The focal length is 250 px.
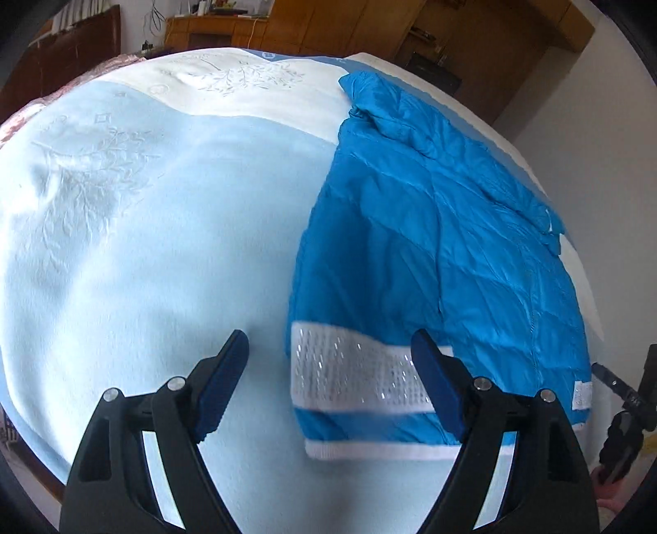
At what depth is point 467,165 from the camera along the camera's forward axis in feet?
1.04

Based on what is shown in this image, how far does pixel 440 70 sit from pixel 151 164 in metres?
2.06

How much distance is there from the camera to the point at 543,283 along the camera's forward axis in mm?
259

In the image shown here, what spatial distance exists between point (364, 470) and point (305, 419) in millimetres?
61

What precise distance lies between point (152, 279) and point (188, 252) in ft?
0.10

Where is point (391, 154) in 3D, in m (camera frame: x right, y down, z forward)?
(0.068, -0.125, 0.246)

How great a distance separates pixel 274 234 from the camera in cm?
18.5

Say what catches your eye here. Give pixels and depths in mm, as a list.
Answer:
- bed (144,247): 143 mm

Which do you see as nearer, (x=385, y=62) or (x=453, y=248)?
(x=453, y=248)

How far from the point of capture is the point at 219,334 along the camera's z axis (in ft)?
0.45

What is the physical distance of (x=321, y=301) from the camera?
136mm

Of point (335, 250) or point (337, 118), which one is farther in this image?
point (337, 118)

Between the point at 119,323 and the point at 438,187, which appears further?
the point at 438,187

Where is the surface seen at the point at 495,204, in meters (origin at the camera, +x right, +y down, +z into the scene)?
(0.242, -0.095, 0.299)

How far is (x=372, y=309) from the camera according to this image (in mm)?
151

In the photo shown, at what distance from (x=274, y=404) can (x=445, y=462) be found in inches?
5.68

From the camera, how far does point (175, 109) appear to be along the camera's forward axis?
0.799 feet

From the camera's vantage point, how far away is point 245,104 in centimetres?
27.0
